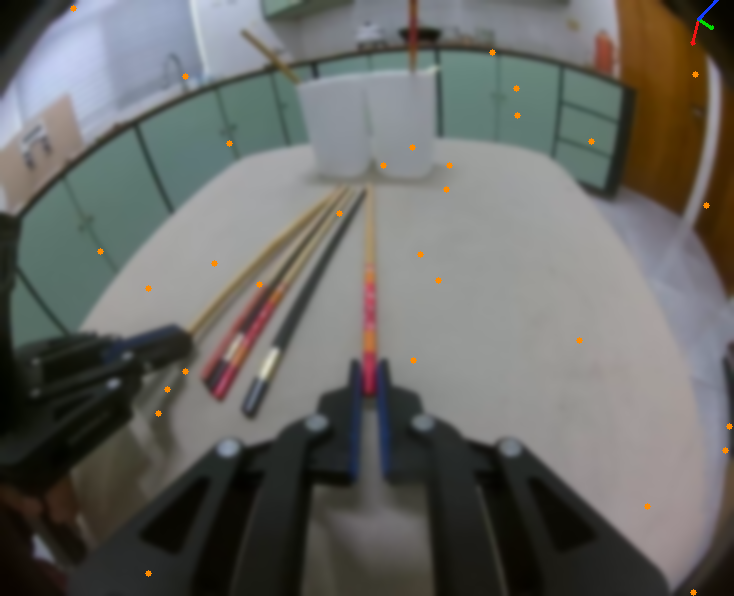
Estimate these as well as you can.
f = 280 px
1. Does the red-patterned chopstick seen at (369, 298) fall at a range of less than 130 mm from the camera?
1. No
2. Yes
1.
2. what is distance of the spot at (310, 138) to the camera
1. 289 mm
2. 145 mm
1.
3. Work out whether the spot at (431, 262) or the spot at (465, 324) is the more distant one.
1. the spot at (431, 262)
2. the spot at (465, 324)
1.
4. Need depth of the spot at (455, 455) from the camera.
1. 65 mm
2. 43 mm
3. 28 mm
1.
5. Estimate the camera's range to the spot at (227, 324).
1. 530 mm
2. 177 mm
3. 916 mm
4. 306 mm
2.
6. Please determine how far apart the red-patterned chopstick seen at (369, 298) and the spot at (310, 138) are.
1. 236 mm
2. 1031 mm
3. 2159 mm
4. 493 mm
1.
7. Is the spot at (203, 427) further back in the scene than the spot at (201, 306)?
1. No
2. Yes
1.
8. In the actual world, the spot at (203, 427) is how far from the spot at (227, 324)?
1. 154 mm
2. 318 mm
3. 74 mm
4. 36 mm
3.
